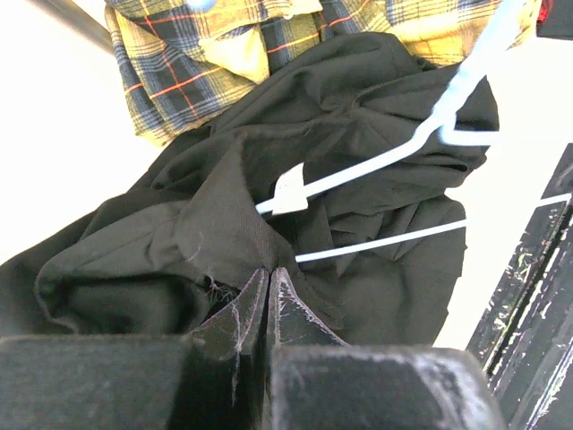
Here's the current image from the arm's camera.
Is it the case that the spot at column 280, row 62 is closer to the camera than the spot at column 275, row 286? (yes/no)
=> No
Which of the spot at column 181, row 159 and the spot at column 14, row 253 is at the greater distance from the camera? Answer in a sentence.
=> The spot at column 14, row 253 is farther.
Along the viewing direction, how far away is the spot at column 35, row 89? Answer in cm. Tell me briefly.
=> About 37.6 cm.
